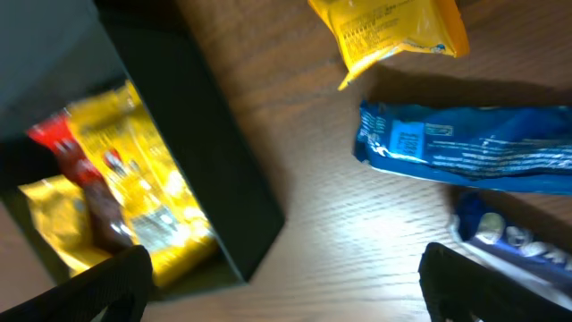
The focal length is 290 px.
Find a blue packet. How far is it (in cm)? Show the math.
Pixel: (487, 148)
Opposite edges: (462, 184), (464, 108)
Size in the image = √((464 - 462)² + (184 - 108)²) = 76 px
Actual size ≈ 4.3 cm
Depth = focal length · actual size / size in the image = 290 · 4.3 / 76 = 16.4 cm
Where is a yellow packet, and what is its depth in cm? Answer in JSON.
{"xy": [380, 28], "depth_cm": 15.5}
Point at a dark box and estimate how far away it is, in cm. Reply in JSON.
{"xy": [80, 45], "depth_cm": 16.9}
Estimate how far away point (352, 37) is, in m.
0.162
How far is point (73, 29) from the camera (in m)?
0.164
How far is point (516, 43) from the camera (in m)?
0.165
